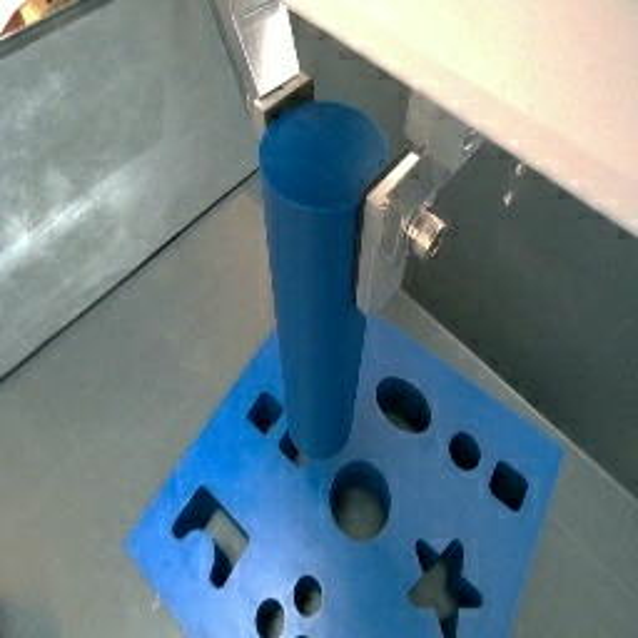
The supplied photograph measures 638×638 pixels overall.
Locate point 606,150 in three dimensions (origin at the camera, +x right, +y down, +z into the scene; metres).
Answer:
(0.047, -0.020, 0.062)

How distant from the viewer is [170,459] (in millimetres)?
350

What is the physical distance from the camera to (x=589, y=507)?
0.308m

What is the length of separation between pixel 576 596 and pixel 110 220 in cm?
50.9

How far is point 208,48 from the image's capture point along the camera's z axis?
48.6 cm

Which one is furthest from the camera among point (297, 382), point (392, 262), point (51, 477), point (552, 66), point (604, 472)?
point (51, 477)

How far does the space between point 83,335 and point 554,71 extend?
45.9cm

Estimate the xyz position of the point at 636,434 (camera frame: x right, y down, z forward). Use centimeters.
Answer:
(24.7, 6.6, 29.3)

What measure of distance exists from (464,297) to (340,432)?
213 mm

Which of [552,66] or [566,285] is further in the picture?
[566,285]

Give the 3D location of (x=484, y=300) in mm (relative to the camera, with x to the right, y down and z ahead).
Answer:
(157, -12, 351)

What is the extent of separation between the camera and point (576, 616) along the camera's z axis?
0.277m

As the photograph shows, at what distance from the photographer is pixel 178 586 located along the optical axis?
0.258 meters

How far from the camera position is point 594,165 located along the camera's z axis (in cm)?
6.4

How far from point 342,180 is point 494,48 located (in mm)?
50

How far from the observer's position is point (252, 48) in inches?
4.68

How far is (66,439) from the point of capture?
36.5 cm

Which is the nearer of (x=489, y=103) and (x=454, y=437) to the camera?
(x=489, y=103)

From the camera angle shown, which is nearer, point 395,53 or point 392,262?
point 395,53

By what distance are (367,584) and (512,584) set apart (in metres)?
0.091

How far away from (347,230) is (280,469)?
205 millimetres

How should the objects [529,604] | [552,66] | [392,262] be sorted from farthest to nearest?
[529,604], [392,262], [552,66]

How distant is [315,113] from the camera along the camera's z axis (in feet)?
0.409
